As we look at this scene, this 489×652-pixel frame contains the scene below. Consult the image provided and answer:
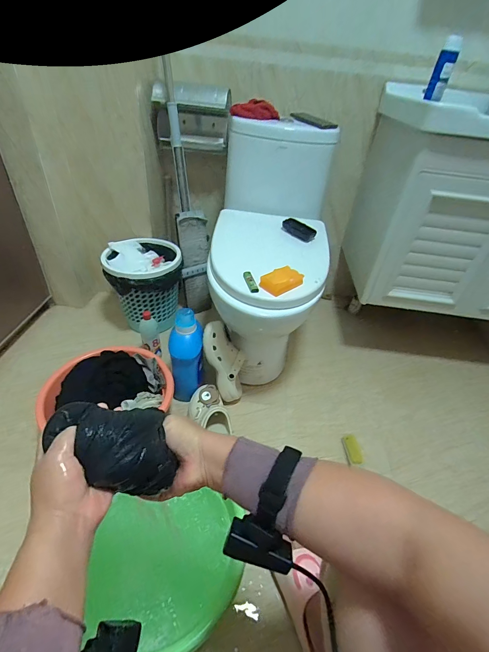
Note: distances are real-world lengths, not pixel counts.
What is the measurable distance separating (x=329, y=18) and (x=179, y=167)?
0.597 m

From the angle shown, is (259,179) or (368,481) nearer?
(368,481)

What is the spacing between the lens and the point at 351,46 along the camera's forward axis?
93.0 cm

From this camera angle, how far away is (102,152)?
3.294 ft

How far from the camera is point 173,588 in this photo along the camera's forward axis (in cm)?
59.2

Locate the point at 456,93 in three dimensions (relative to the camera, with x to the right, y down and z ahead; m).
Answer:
(0.710, -0.779, 1.057)

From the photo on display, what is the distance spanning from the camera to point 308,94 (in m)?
1.055

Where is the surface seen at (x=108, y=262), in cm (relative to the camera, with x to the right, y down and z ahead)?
(-46.0, -21.5, 106.8)

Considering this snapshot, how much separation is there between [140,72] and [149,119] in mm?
124

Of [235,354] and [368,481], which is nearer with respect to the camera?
[368,481]

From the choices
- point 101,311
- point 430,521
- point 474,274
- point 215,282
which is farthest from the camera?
point 101,311

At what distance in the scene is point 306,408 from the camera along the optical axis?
996 millimetres

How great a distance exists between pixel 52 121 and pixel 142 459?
1035 mm

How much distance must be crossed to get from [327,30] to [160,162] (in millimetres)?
671

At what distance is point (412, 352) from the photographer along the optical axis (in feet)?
4.209

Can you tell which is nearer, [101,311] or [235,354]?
[235,354]

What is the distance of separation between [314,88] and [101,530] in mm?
1363

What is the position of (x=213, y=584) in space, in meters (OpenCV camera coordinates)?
(-0.060, 0.494, 0.603)

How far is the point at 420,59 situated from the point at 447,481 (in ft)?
4.035

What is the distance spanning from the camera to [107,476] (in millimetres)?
324

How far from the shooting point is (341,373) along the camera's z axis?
113.0 cm

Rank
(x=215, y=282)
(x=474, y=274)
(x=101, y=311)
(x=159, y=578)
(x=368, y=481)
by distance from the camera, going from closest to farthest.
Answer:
(x=368, y=481), (x=159, y=578), (x=215, y=282), (x=474, y=274), (x=101, y=311)

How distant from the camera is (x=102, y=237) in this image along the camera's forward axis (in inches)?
46.19
